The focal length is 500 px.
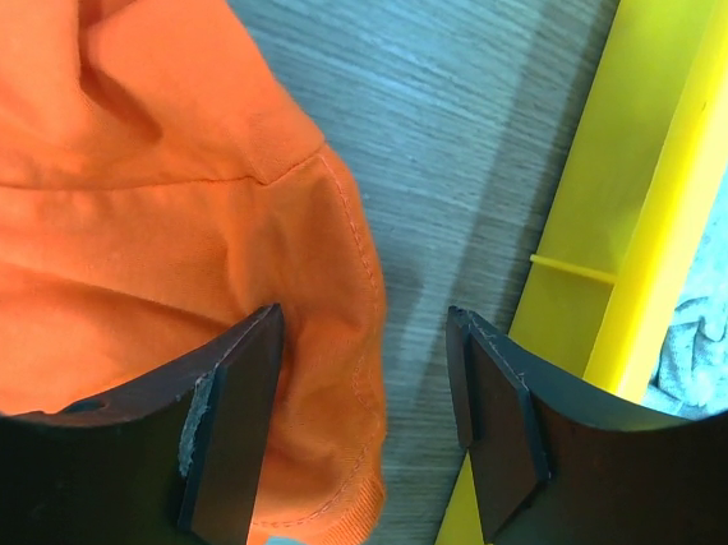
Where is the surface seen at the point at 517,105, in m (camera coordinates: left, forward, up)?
(-0.053, 0.171, 0.058)

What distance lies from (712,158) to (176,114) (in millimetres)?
134

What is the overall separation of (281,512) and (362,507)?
2.5 centimetres

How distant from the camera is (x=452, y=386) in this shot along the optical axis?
0.150 m

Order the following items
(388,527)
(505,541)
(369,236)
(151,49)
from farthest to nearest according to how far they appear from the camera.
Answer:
(388,527), (369,236), (151,49), (505,541)

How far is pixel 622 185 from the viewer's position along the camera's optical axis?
0.496ft

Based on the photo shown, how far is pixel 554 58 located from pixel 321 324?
124 mm

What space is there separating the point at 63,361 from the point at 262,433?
0.054 m

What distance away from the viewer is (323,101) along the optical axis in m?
0.146

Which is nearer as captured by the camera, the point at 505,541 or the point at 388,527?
the point at 505,541

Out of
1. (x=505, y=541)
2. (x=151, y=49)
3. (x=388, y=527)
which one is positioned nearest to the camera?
(x=505, y=541)

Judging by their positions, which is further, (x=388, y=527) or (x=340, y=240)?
(x=388, y=527)

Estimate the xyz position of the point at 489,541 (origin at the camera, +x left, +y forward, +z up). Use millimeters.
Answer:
(-27, 106, -57)

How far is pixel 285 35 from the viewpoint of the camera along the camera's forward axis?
0.139 metres

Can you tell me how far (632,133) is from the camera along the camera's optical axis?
0.153 m

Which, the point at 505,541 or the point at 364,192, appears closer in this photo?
the point at 505,541

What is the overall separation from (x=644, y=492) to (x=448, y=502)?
0.512ft

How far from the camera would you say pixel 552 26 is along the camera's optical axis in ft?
0.556

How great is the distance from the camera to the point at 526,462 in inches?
3.15

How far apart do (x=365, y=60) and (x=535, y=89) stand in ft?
0.210

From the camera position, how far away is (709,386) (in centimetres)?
19.5

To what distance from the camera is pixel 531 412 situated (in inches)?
3.10

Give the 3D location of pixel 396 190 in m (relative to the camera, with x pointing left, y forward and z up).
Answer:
(-0.011, 0.161, 0.026)
